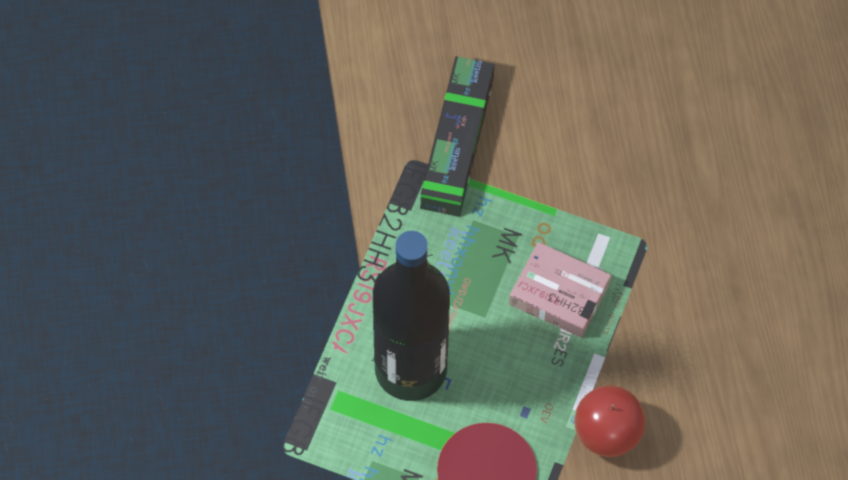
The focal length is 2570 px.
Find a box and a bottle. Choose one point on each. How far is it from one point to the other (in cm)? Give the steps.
Box: pixel (559, 289), depth ≈ 268.3 cm
Bottle: pixel (411, 322), depth ≈ 248.1 cm
Gap in the image plane ≈ 15.6 cm
Depth gap = 268.3 - 248.1 = 20.2 cm
Total distance = √(gap in the image plane² + depth gap²) = √(15.6² + 20.2²) = 25.5 cm
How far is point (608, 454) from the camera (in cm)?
259.8
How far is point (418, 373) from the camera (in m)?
2.59
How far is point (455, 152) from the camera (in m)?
2.74
